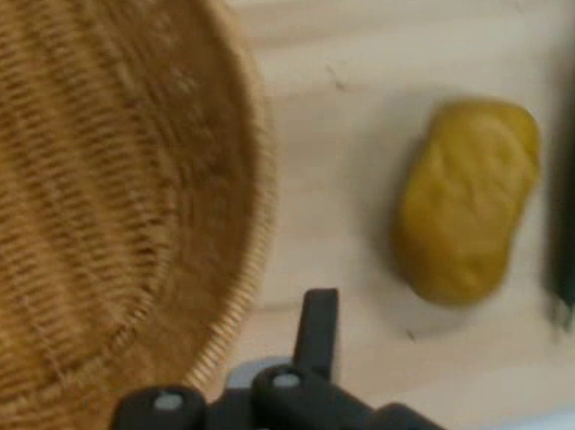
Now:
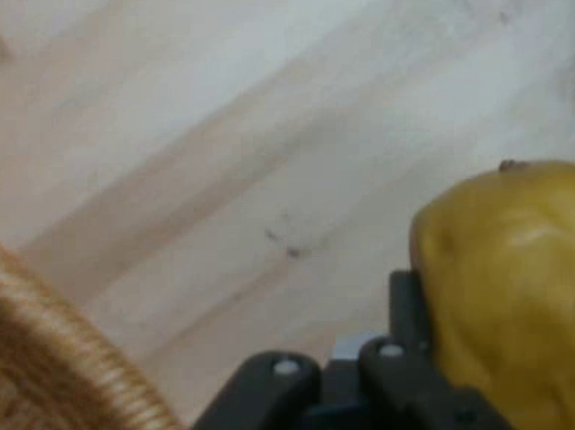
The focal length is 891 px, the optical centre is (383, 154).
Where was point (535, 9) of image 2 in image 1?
[538, 11]
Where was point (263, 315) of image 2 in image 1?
[308, 114]
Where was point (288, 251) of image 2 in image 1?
[337, 84]
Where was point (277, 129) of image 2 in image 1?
[361, 14]
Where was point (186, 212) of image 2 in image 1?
[289, 38]
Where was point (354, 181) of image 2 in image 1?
[393, 61]
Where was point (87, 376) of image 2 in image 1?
[237, 47]
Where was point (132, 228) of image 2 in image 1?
[253, 33]
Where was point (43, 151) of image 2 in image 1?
out of view
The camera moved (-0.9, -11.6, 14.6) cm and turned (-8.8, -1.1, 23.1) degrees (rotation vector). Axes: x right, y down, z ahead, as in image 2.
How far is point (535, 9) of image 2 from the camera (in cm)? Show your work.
In image 1: (538, 11)
Lens distortion: small
Corrected for the turn = (538, 11) rotated by (8.8, 1.1, -23.1) degrees = (462, -187)
Disparity in y = -187 - 9 = -196 px
Pixels from centre = -187 - 154 = -341 px
Depth = (focal length * move down - pixels from centre * move ahead) / disparity = (891 * (-11.6) - (-341) * 14.6) / (-196) = (-10335.6 - (-4978.6)) / (-196) = -5357 / (-196) = 27.3 cm
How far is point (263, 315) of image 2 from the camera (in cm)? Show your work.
In image 1: (308, 114)
Lens distortion: small
Corrected for the turn = (308, 114) rotated by (8.8, 1.1, -23.1) degrees = (286, 9)
Disparity in y = 9 - 315 = -306 px
Pixels from centre = 9 - 154 = -145 px
Depth = (focal length * move down - pixels from centre * move ahead) / disparity = (891 * (-11.6) - (-145) * 14.6) / (-306) = (-10335.6 - (-2117)) / (-306) = -8218.6 / (-306) = 26.9 cm
